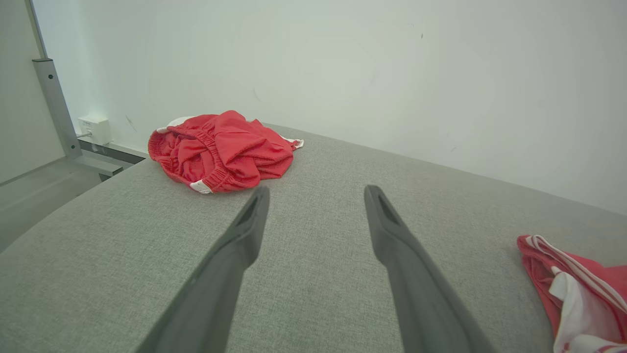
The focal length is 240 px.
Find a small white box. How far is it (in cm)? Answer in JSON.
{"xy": [94, 124], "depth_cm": 75.4}
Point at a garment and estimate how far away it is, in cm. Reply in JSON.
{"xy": [218, 152], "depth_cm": 29.5}
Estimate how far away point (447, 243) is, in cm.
27.2
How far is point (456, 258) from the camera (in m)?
0.256
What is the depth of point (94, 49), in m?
0.686
